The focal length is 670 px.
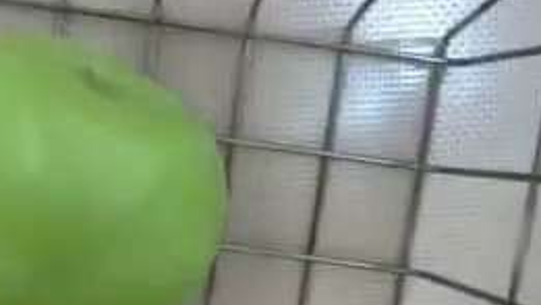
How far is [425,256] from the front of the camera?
0.652 ft

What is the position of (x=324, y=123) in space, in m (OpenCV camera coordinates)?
(0.014, -0.008, 0.194)

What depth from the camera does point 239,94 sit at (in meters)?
0.19

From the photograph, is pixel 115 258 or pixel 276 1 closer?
pixel 115 258

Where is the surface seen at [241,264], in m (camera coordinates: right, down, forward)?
(-0.009, 0.032, 0.191)

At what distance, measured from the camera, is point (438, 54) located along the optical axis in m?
0.20

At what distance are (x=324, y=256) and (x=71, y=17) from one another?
0.320ft

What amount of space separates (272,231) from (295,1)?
2.50 inches

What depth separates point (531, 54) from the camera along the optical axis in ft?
0.66

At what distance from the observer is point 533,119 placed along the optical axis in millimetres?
202

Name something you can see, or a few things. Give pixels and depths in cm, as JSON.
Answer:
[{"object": "green apple", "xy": [40, 198], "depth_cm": 12.5}]

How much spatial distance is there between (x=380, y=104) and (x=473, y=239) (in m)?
0.05

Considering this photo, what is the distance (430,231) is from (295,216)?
38 mm

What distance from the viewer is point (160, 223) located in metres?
0.13

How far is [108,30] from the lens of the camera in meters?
0.19

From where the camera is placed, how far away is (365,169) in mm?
196

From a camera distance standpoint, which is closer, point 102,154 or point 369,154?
point 102,154
